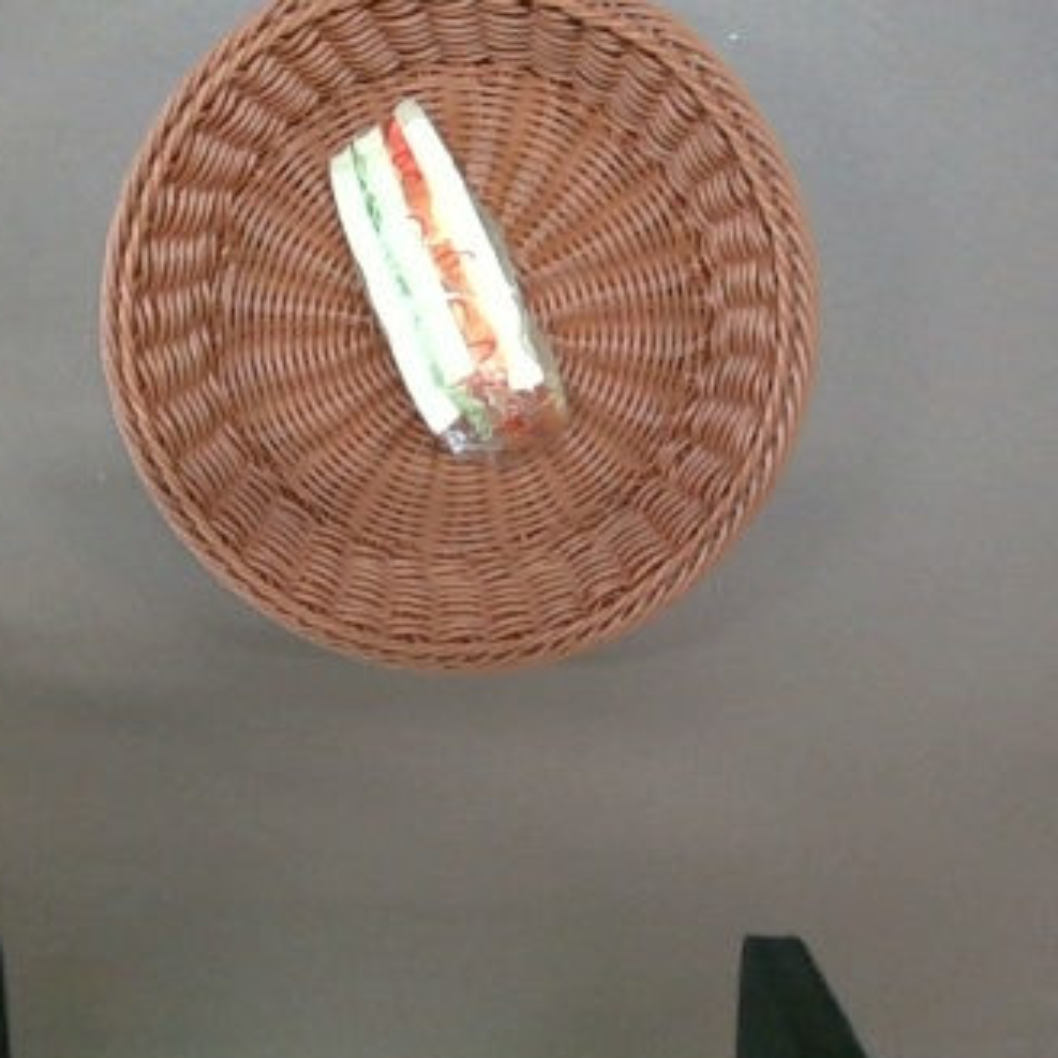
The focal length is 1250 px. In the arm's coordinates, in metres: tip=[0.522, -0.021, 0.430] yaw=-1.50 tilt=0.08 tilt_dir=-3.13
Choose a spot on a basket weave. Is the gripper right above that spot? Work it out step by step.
Basket weave: pixel (599, 130)
Spot straight below the gripper: (446, 446)
Error right in the image ≈ 0.067 m
Error up in the image ≈ 0.136 m
Image right, in the arm's axes = (cos(yaw), sin(yaw)) = (cos(-1.50), sin(-1.50)) = (0.071, -0.997)
Image up, in the arm's axes = (-sin(yaw), cos(yaw)) = (0.997, 0.071)
Move = error right × image right + error up × image up = 0.067 × (0.071, -0.997) + 0.136 × (0.997, 0.071) = (0.140, -0.057) m
Target = tip + move = (0.522, -0.021) + (0.140, -0.057) = (0.662, -0.078) m
Length of the move = √(0.140² + (-0.057)²) = 0.151 m
Lined up (within 0.02 m)? 0.151 ≥ 0.02, so no
